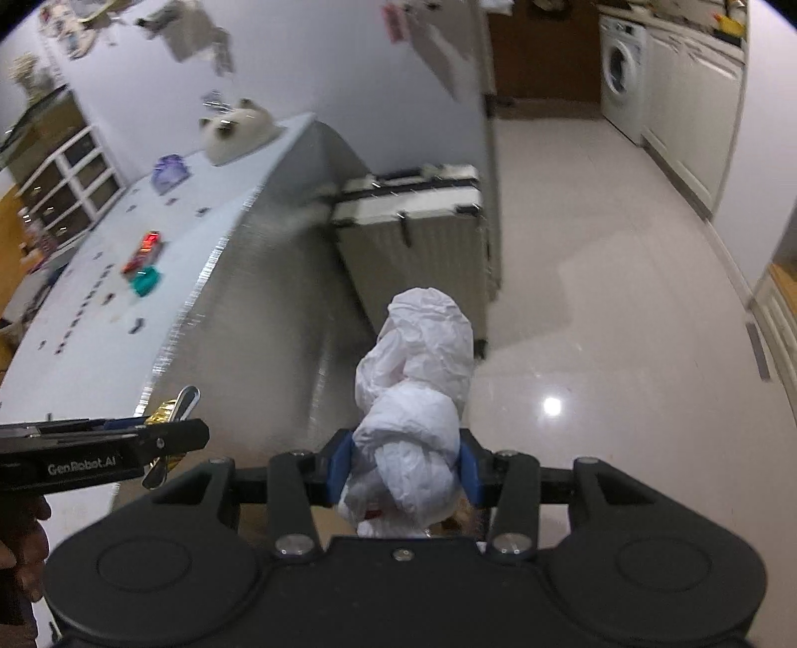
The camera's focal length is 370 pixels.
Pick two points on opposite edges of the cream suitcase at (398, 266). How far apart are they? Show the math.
Physical span ≈ 34.5 cm
Opposite edges: (348, 270), (488, 259)
Apparent span = √((488 - 348)² + (270 - 259)²) = 140 px
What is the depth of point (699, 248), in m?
1.214
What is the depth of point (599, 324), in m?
1.122
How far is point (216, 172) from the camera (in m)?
0.666
